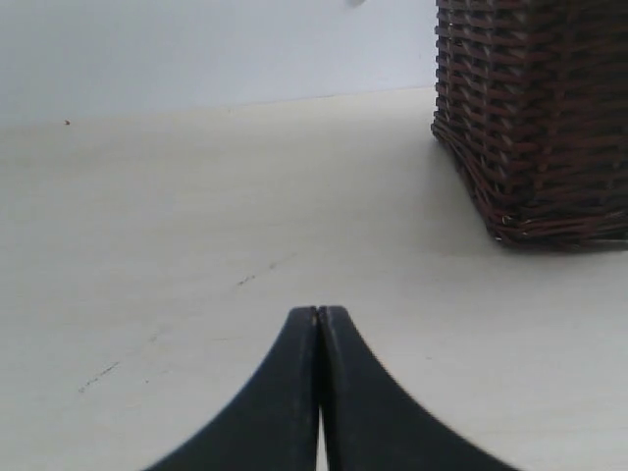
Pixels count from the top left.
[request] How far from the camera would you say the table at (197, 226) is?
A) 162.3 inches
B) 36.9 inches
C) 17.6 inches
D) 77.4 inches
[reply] C)
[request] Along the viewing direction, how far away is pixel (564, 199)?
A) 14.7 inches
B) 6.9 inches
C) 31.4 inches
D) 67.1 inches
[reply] A)
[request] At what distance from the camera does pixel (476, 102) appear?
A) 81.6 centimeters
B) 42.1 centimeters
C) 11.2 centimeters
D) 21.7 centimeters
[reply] B)
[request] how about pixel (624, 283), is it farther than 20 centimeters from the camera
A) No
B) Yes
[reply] B)
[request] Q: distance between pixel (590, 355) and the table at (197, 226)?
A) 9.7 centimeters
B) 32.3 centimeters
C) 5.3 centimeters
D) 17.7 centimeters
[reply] B)
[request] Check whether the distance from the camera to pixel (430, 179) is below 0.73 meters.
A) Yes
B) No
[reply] A)
